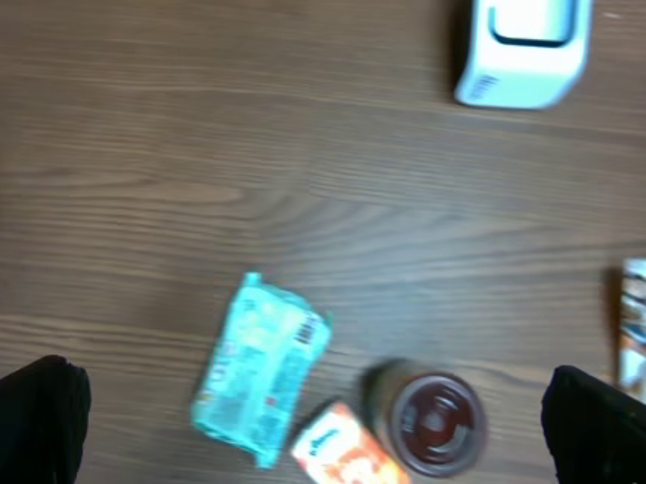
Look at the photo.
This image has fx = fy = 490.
When adding a border on one side to centre the dark red lid, which side gets the border, right or left?
Right.
Which vertical edge of the picture, right or left, is nearest to the dark red lid?
Right.
